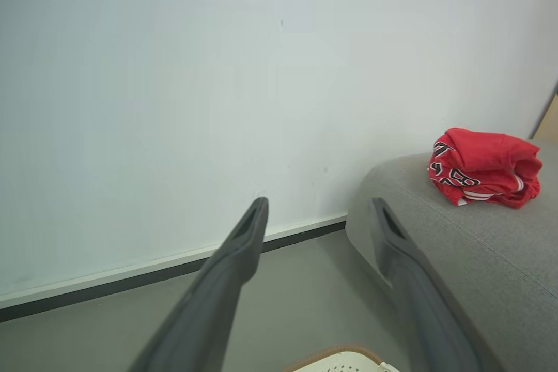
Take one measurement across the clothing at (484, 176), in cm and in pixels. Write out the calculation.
Physical size ≈ 12.2 cm
Edge pixels: (481, 200), (490, 133)
Size in the image = √((490 − 481)² + (200 − 133)²) = 68 px
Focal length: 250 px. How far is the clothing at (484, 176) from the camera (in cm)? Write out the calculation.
Distance = focal length × physical size ÷ size in the image = 250 × 12.2 ÷ 68 = 44.9 cm
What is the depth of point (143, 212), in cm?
52.4
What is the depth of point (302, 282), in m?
0.679
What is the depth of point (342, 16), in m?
0.519
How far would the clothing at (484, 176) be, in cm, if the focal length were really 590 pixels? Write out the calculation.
Distance = focal length × physical size ÷ size in the image = 590 × 12.2 ÷ 68 = 105.9 cm
